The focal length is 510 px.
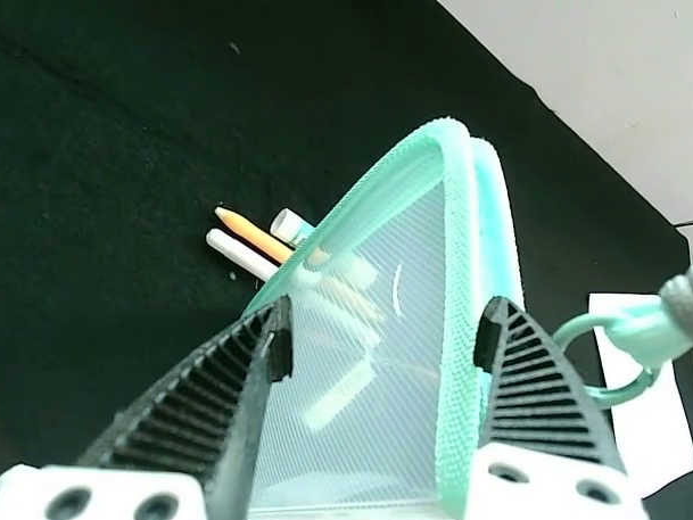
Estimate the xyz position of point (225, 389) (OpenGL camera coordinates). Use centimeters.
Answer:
(-2.4, -2.6, -10.3)

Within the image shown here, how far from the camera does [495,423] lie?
0.09 metres

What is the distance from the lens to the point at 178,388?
99 mm

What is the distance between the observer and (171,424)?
0.304 ft

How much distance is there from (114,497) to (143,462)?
0.51 inches

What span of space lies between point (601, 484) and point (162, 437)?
0.07 meters

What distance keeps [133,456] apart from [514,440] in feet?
0.21

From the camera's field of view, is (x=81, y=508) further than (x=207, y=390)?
No

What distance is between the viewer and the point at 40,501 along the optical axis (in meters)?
0.07

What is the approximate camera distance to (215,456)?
3.51 inches

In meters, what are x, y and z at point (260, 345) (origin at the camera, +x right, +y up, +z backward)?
(-0.020, -0.020, -0.121)

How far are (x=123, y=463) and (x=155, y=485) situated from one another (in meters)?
0.01

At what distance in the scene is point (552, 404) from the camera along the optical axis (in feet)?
0.31

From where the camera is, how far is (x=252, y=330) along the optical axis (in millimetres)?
125

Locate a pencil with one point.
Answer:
(255, 238)

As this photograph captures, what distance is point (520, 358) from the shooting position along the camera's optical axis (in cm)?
10.7

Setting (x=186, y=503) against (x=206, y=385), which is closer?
(x=186, y=503)

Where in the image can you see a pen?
(236, 254)
